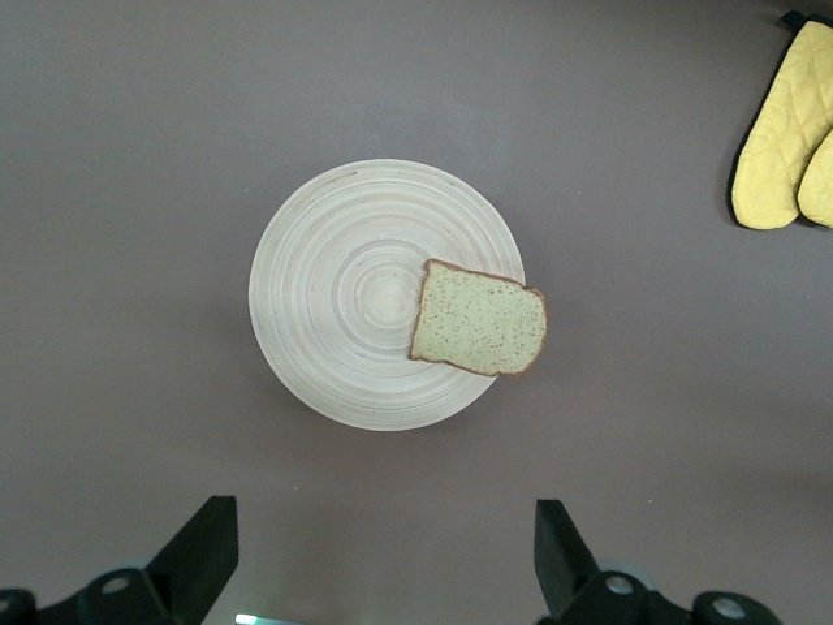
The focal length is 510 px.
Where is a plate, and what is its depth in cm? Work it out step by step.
Position in the image: (345, 248)
Opposite edges: (342, 422), (421, 165)
Size in the image = √((421 − 342)² + (422 − 165)²) = 269 px
Actual size ≈ 29.6 cm
Depth = focal length × actual size ÷ size in the image = 510 × 29.6 ÷ 269 = 56.1 cm
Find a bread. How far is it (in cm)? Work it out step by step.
Position in the image: (482, 324)
Opposite edges: (420, 308), (544, 336)
Size in the image = √((544 − 420)² + (336 − 308)²) = 127 px
Actual size ≈ 13.8 cm
Depth = focal length × actual size ÷ size in the image = 510 × 13.8 ÷ 127 = 55.4 cm
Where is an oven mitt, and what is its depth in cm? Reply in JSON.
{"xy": [794, 123], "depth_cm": 55.6}
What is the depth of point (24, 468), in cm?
59.2
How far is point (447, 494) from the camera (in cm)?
63.8
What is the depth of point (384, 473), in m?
0.628
